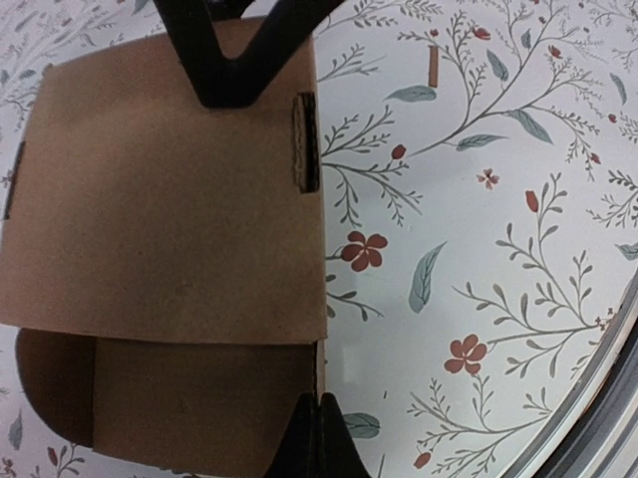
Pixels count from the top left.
(1) Identify the one closer to the camera: the surface at 356,427 or the surface at 378,186. Format: JSON
Solution: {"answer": "surface at 356,427"}
(2) The surface at 139,398 — depth (cm)? Round it. Format: JSON
Solution: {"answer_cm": 12}
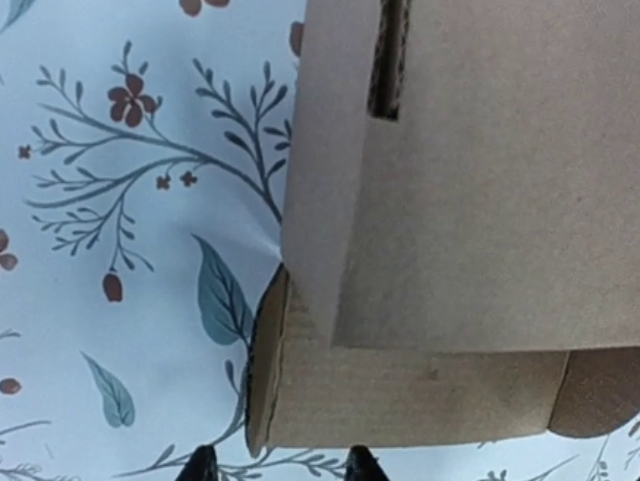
(3) Identify the one closer to the camera: the surface at 13,25 or the surface at 406,88. Format: JSON
Solution: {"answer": "surface at 406,88"}
(4) The surface at 16,291 — depth (cm)? Round it. Format: JSON
Solution: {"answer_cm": 12}
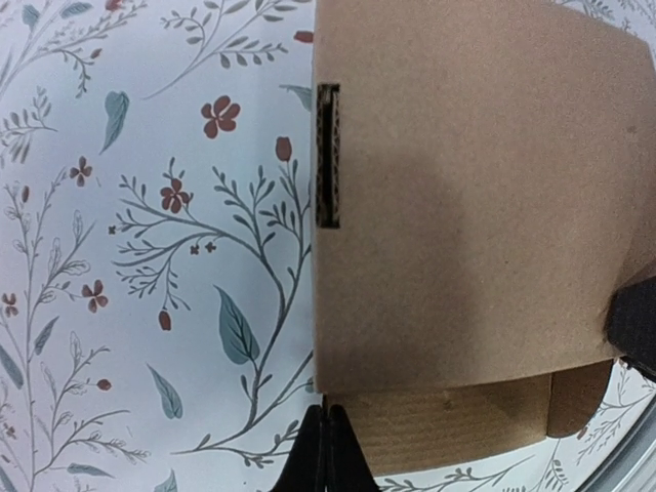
(5) Identify the one closer to the camera: the surface at 494,217 or the surface at 198,322. Format: JSON
Solution: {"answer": "surface at 494,217"}
(6) The surface at 489,58 — depth (cm)? Round it. Format: JSON
Solution: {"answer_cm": 7}
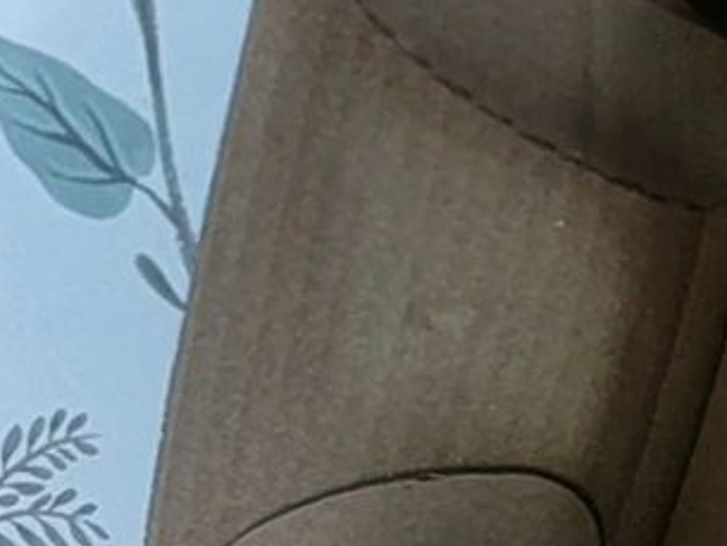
(7) The surface at 249,396 — depth (cm)? Round it. Format: JSON
Solution: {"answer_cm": 9}
